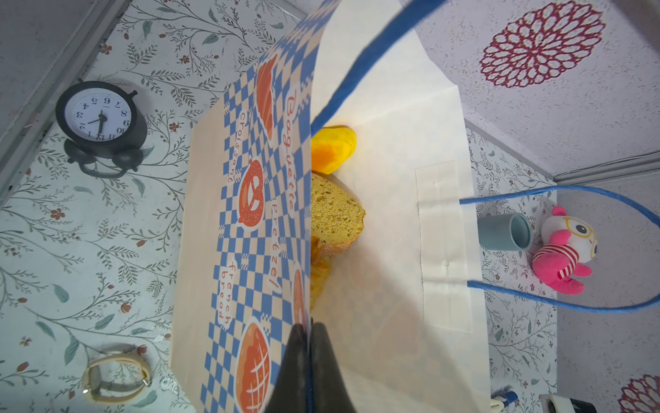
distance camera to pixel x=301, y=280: 92 millimeters
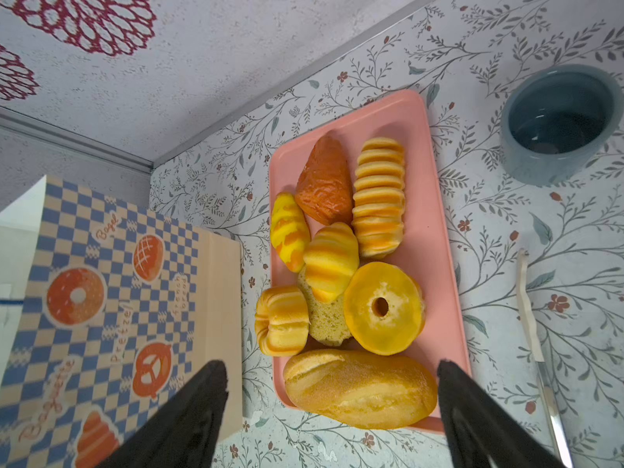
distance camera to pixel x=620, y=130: 217 millimeters
